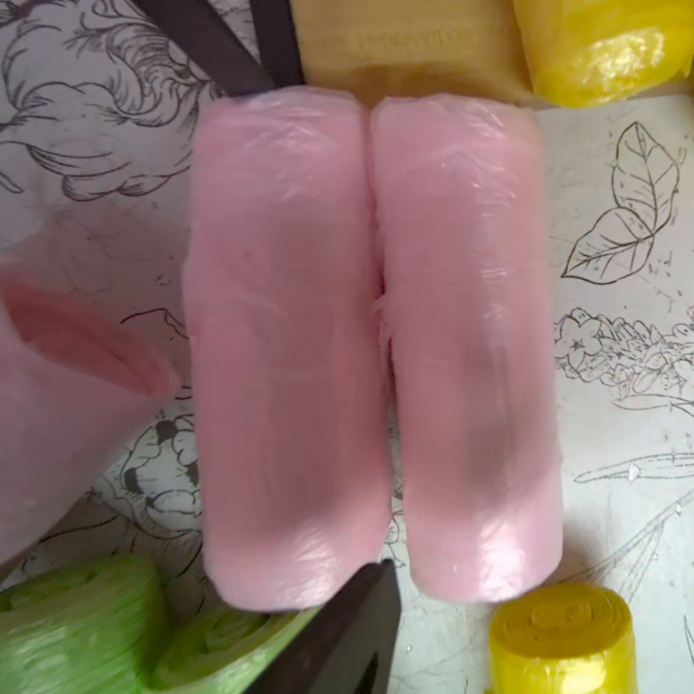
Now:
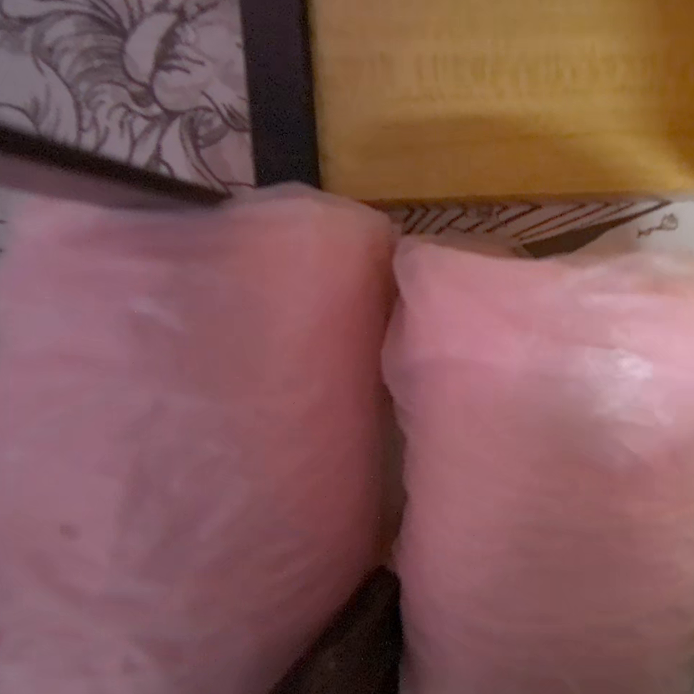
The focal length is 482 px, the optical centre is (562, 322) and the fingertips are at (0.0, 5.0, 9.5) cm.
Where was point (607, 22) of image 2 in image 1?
[466, 11]
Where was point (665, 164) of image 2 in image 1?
[509, 85]
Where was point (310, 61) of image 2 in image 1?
[296, 43]
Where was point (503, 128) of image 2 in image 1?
[413, 72]
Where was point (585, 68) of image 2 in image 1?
[455, 36]
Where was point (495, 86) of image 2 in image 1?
[405, 49]
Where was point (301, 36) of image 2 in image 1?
[290, 28]
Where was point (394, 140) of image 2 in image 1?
[351, 83]
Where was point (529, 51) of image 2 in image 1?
[423, 29]
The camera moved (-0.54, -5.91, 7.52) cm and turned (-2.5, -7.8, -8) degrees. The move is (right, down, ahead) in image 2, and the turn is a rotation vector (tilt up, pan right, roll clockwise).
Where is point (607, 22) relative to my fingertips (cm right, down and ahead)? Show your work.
Same point in image 1: (466, 11)
Lens distortion: small, but non-square pixels can throw off triangulation
Estimated depth ≈ 9.3 cm
Right of the camera ≈ 0.9 cm
Down from the camera ≈ -5.5 cm
From the fingertips = (right, down, depth) − fingertips = (0.9, -5.5, 9.3) − (0.0, 5.0, 9.5) = (0.9, -10.5, -0.2) cm
If I closed now, would that point be between the fingertips? no
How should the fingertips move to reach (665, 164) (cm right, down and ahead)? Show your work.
Same point in image 1: (509, 85)
Lens distortion: small, but non-square pixels can throw off triangulation
Estimated depth ≈ 9.5 cm
Right of the camera ≈ 2.0 cm
Down from the camera ≈ -2.9 cm
From the fingertips = (right, down, depth) − fingertips = (2.0, -2.9, 9.5) − (0.0, 5.0, 9.5) = (2.0, -7.9, 0.0) cm
If I closed now, would that point be between the fingertips? no
